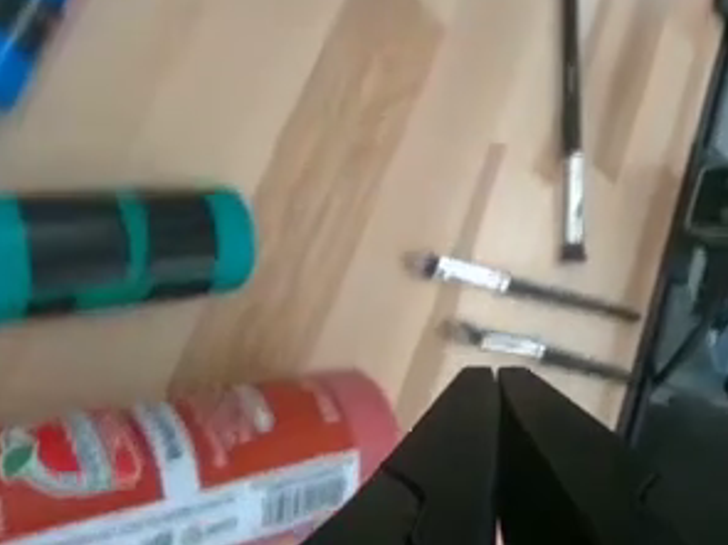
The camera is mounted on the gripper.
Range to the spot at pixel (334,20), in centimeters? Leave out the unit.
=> 29.3
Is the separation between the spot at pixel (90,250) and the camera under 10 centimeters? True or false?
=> false
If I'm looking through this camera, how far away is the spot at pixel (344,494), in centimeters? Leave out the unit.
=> 24.0
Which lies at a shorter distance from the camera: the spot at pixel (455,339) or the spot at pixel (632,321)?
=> spot at pixel (455,339)
